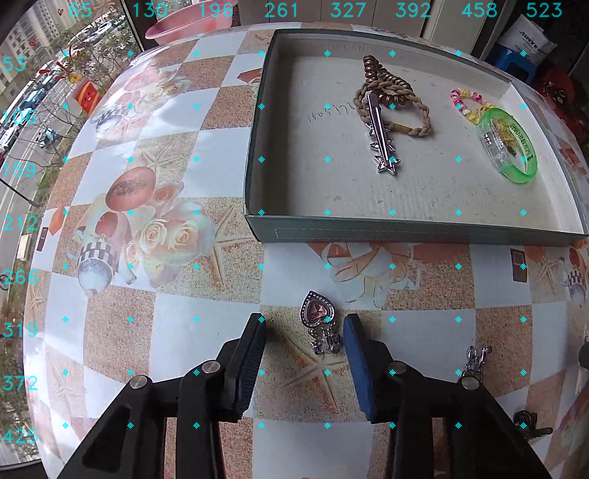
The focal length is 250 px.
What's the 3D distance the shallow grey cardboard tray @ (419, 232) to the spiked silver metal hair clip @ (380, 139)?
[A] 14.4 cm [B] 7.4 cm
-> [B]
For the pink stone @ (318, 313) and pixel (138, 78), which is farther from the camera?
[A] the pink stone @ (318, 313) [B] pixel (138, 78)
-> [B]
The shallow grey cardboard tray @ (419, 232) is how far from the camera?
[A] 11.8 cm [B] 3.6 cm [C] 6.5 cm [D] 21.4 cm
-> [A]
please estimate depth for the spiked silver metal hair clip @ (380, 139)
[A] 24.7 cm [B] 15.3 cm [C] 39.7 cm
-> [B]
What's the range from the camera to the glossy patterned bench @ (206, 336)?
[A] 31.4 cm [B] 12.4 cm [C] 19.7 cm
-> [B]
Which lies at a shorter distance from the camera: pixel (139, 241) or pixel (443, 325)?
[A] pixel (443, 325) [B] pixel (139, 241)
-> [A]
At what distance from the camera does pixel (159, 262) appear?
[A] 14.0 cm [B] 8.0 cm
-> [A]
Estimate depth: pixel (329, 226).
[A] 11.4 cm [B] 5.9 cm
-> [A]
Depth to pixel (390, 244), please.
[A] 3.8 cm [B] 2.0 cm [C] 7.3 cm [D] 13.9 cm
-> [D]
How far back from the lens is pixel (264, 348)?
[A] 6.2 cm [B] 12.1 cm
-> [B]
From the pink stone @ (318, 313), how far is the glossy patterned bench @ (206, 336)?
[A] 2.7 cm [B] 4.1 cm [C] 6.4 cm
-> [C]
